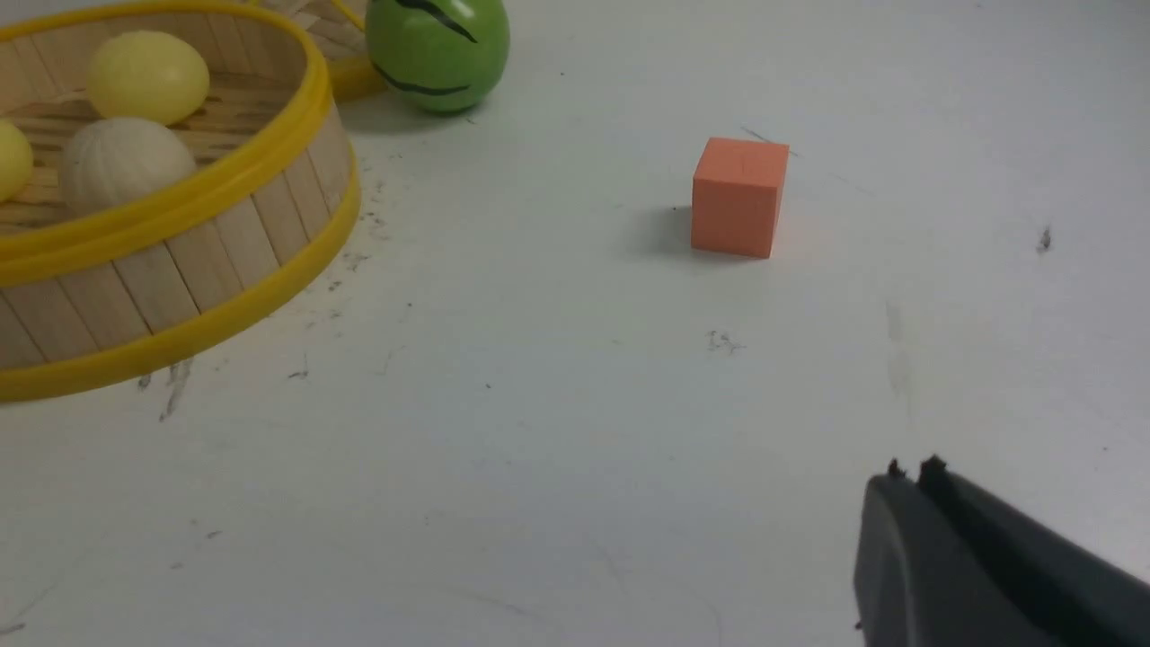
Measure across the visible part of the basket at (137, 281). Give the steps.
Real span ≈ 14.9 cm
Opposite edges: (13, 200), (358, 200)
Span in pixels = 358 - 13 = 345 px
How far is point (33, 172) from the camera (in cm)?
37.8
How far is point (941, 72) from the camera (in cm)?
45.0
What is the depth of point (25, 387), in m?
0.31
